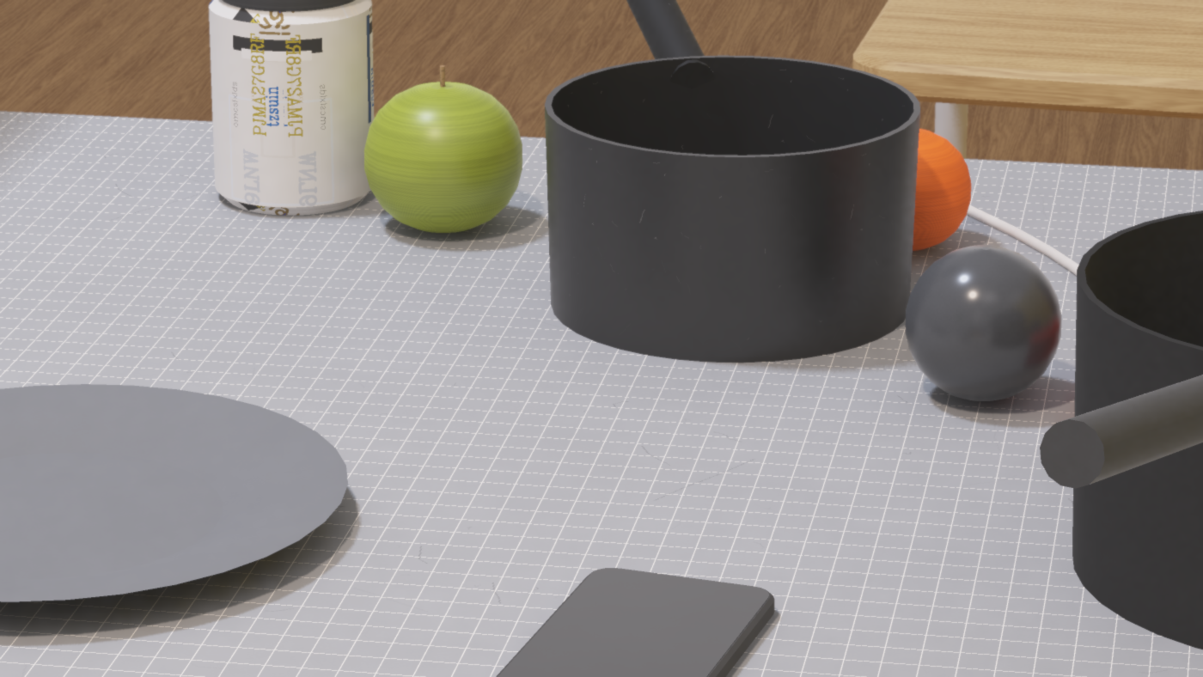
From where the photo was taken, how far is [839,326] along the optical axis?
169.4cm

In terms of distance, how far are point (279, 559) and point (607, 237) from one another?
283mm

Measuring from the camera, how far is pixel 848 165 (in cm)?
166.9

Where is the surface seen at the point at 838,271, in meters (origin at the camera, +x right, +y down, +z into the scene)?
(0.104, -0.030, 1.684)

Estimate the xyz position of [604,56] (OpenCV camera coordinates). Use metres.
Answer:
(0.004, -0.346, 4.688)

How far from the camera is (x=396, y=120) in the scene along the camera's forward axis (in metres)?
1.833

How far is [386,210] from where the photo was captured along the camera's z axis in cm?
185.3

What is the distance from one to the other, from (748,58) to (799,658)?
49.2 centimetres

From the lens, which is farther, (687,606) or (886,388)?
(886,388)

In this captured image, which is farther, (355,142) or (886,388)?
(355,142)

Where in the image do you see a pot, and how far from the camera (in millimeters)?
[729,218], 1662 millimeters

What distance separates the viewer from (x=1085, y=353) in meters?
1.419

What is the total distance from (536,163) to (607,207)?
296 mm

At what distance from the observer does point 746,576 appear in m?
1.456

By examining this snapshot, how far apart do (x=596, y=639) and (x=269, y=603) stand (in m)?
0.133

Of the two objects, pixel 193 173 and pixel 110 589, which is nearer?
pixel 110 589

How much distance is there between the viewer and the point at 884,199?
1.692m

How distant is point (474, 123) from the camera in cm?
182.9
